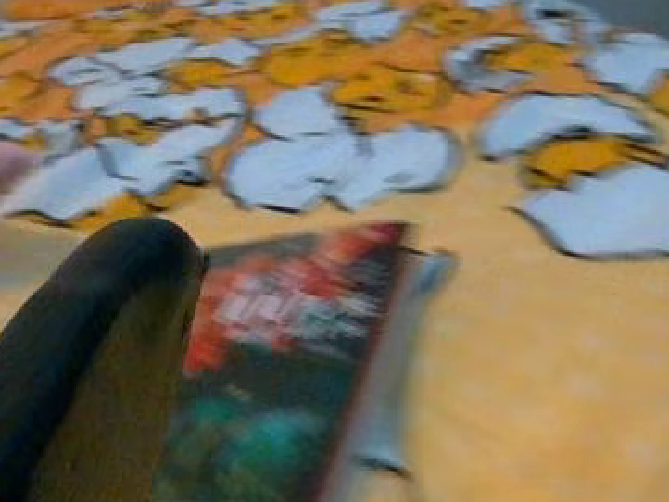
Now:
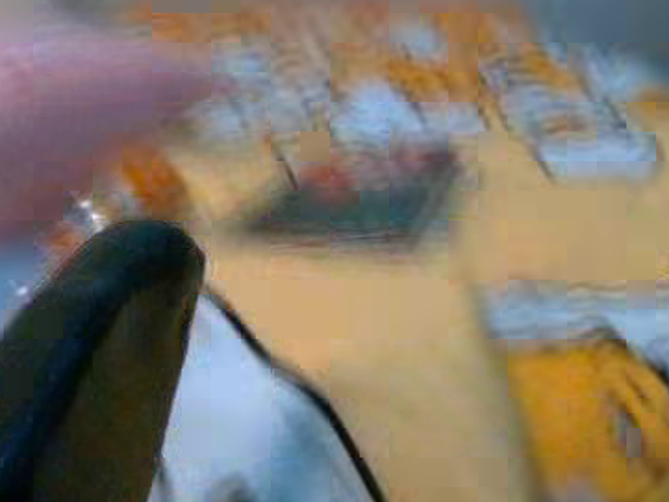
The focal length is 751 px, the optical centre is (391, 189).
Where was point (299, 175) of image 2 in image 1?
hidden
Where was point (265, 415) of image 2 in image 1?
out of view
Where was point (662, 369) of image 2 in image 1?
out of view
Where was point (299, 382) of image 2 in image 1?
out of view
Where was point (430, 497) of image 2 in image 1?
out of view
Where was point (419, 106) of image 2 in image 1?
[363, 139]
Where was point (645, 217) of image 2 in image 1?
out of view
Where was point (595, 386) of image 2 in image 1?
out of view
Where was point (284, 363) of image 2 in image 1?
out of view
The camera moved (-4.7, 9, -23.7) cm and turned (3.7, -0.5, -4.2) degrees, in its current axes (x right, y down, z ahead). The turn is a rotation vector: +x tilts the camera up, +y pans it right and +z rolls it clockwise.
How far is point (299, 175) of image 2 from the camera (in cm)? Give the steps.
In image 1: hidden, so can't triangulate
Depth by eye ≈ 61.3 cm
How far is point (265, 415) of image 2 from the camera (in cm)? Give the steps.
In image 1: out of view, so can't triangulate
Depth by eye ≈ 34.2 cm
